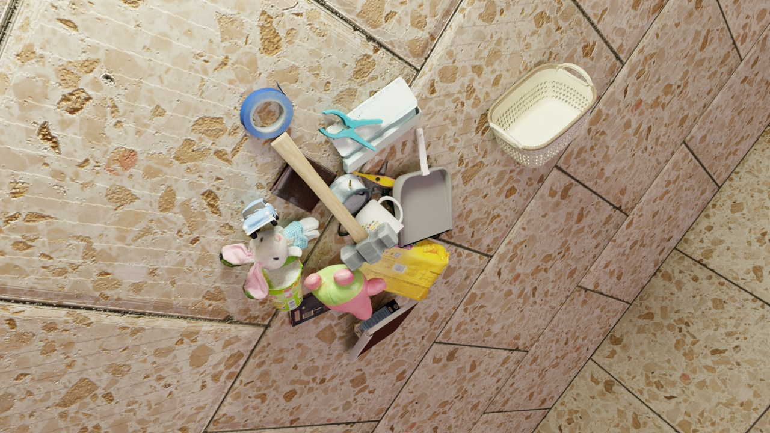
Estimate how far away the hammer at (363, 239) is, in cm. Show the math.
Opposite edges: (271, 144), (382, 256)
Physical size across the line of sight: about 30.8 cm
Size in pixels = sqrt((382 - 271)^2 + (256 - 144)^2) = 158 px
Focal length: about 550 px
Distance from the camera = focal length * physical size / size in pixels = 550 * 30.8 / 158 = 107.2 cm
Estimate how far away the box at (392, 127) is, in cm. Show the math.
Opposite edges: (336, 150), (415, 97)
Physical size across the line of sight: about 19.4 cm
Size in pixels = sqrt((415 - 336)^2 + (150 - 97)^2) = 95 px
Distance from the camera = focal length * physical size / size in pixels = 550 * 19.4 / 95 = 112.3 cm
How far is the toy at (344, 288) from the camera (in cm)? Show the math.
Opposite edges: (303, 282), (372, 309)
Physical size across the line of sight: about 16.8 cm
Size in pixels = sqrt((372 - 303)^2 + (309 - 282)^2) = 74 px
Distance from the camera = focal length * physical size / size in pixels = 550 * 16.8 / 74 = 124.9 cm
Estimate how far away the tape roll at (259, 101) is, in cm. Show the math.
Opposite edges: (266, 87), (266, 138)
Physical size across the line of sight: about 9.1 cm
Size in pixels = 138 - 87 = 51 px
Distance from the camera = focal length * physical size / size in pixels = 550 * 9.1 / 51 = 98.1 cm
